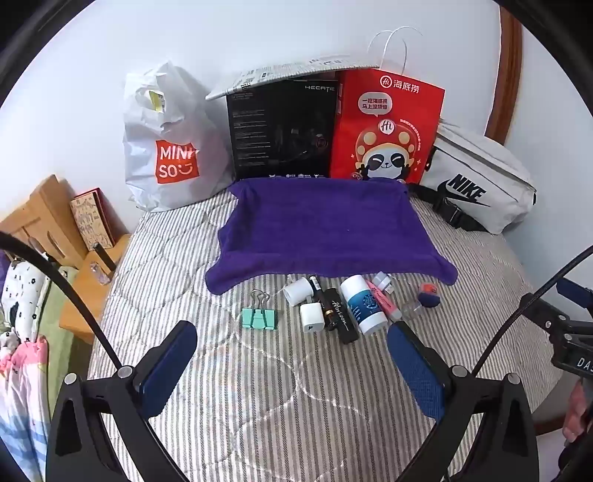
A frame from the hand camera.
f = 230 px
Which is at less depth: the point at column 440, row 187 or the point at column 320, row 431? the point at column 320, row 431
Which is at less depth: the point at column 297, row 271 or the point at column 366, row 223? the point at column 297, row 271
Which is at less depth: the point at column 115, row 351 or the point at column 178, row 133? the point at column 115, row 351
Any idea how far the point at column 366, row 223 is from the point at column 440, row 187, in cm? roughly 24.6 centimeters
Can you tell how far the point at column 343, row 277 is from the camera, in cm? roughly 33.1 centimeters
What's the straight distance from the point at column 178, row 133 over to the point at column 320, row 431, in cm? roughly 45.8 centimeters
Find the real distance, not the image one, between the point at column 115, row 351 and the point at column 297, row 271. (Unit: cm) roughly 30.7 centimeters
